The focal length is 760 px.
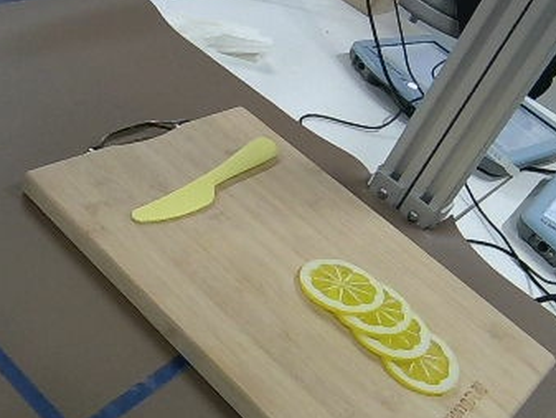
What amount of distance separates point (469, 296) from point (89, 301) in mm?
290

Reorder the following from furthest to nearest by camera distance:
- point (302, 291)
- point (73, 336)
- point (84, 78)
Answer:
point (84, 78) > point (302, 291) > point (73, 336)

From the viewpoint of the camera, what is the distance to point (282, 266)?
53.7 cm

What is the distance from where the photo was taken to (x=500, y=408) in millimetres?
512

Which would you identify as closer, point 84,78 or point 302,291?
point 302,291

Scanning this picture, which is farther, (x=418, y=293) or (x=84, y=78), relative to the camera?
(x=84, y=78)

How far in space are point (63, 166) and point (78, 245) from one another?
0.221 feet

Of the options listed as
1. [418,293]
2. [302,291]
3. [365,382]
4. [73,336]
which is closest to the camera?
[73,336]

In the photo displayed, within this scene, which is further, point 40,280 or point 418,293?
point 418,293

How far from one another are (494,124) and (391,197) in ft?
0.348

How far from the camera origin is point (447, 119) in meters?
0.621

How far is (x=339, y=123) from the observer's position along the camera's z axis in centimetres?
99.6

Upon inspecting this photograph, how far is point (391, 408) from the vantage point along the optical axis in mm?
474

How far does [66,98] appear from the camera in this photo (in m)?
0.625

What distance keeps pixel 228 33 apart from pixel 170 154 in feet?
1.530

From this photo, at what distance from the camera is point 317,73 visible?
108.3 centimetres

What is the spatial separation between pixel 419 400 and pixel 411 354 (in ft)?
0.102

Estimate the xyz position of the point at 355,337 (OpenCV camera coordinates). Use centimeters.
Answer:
(5.0, 8.5, 50.8)

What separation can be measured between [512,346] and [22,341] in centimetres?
34.6

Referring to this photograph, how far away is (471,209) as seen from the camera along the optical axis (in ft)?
3.118

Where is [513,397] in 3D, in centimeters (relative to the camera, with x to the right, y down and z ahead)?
(15.6, 12.6, 52.6)

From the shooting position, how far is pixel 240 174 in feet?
1.972

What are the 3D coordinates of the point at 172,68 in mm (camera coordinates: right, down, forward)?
(-101, -134, 726)
